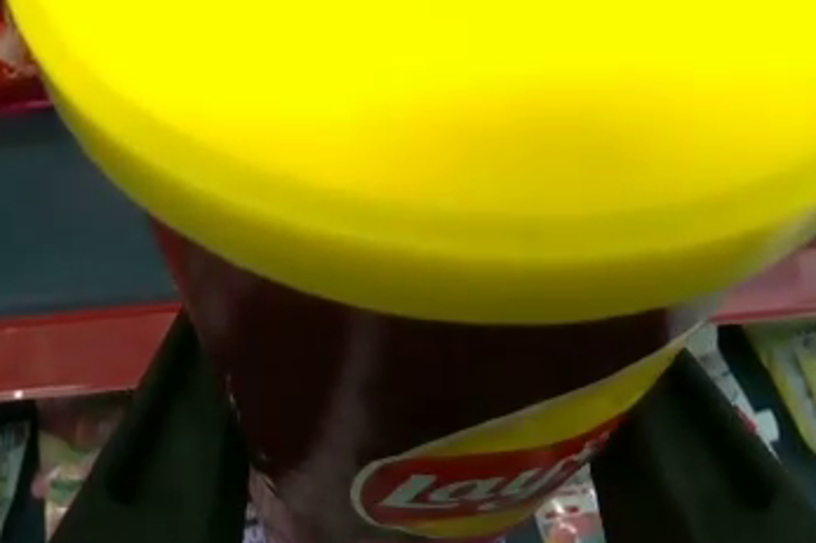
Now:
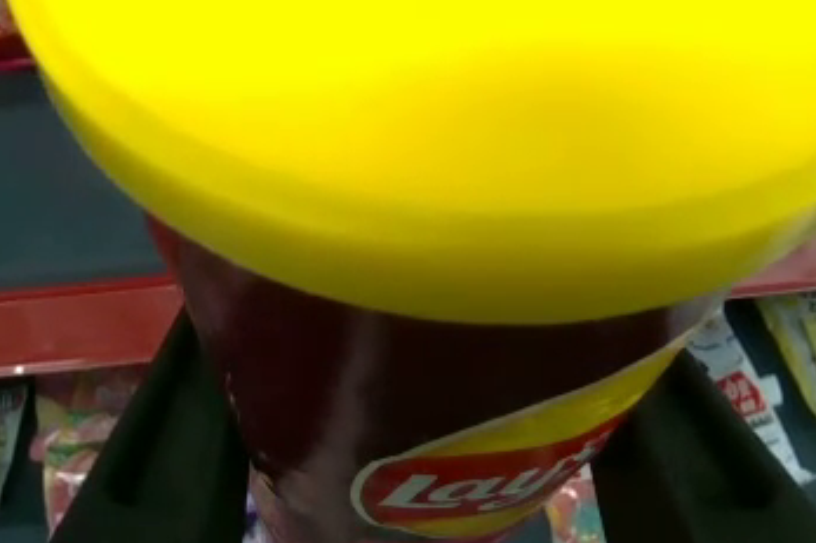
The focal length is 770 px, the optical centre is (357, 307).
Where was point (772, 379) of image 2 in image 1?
[768, 414]
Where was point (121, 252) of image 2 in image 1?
[129, 280]
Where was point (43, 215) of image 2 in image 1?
[54, 245]
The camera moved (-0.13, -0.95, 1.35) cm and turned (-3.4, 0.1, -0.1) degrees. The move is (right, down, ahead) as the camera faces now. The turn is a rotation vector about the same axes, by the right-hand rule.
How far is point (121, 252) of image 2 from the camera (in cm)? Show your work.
Match in image 1: (129, 280)
Lens distortion: small
With the camera's turn undone = (129, 280) rotated by (3.4, -0.1, 0.1) degrees = (127, 234)
Disparity in y = 234 - 252 = -18 px
Pixels from centre = 234 - 307 = -73 px
Depth = (focal length · move down - pixels from centre · move ahead) / disparity = (770 · (-0.95) - (-73) · 1.35) / (-18) = (-731.5 - (-98.55)) / (-18) = -632.95 / (-18) = 35.2 cm
